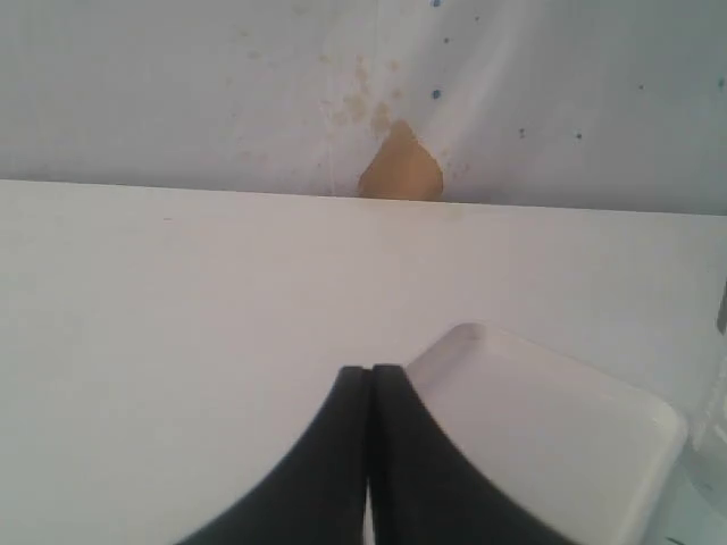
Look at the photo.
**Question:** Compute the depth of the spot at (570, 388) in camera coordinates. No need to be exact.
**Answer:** About 42 cm

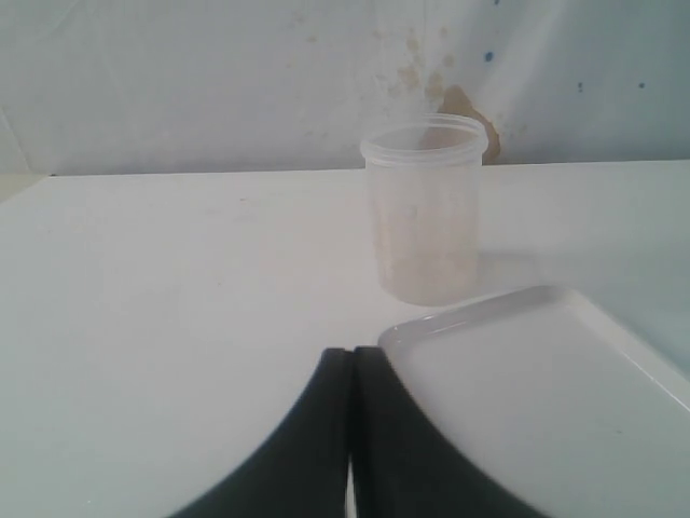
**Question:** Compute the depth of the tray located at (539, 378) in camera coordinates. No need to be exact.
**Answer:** About 37 cm

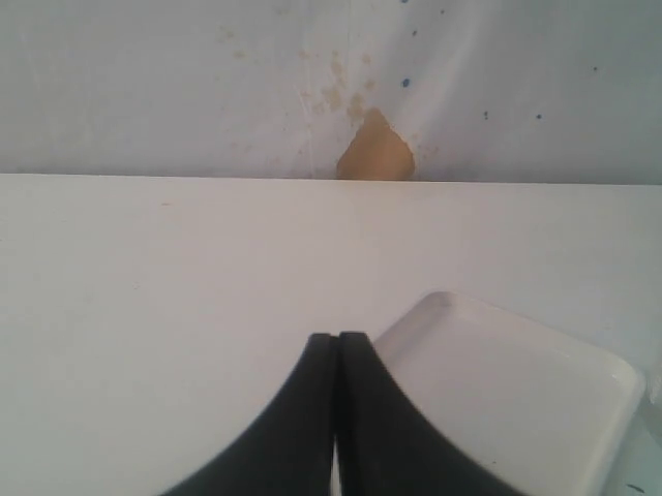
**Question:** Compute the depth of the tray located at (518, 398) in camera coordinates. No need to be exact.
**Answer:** About 37 cm

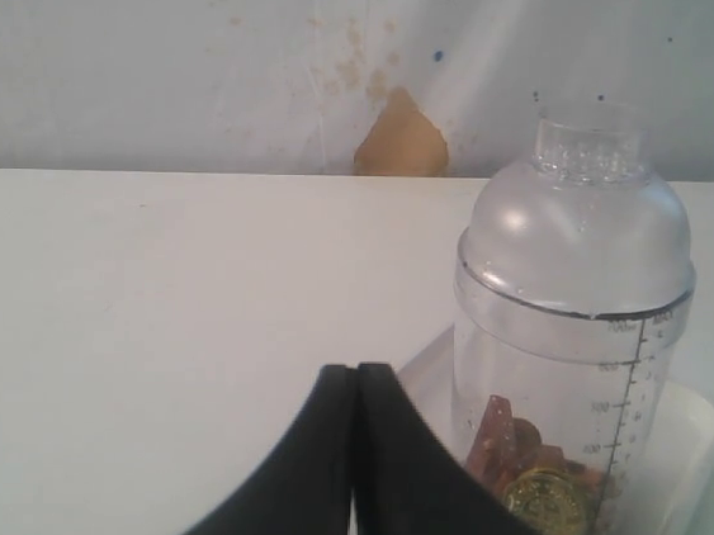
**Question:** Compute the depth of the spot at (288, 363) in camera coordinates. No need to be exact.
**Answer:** About 44 cm

